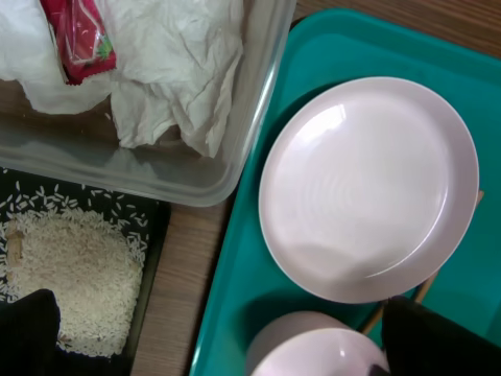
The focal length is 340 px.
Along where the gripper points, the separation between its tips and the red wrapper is 6.4 in.
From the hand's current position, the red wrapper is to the left.
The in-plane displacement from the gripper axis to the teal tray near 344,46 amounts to 3.8 in right and 2.2 in up.
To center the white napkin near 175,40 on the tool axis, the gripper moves 1.2 in left and 2.4 in up.
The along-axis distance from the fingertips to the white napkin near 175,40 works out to 6.9 in.
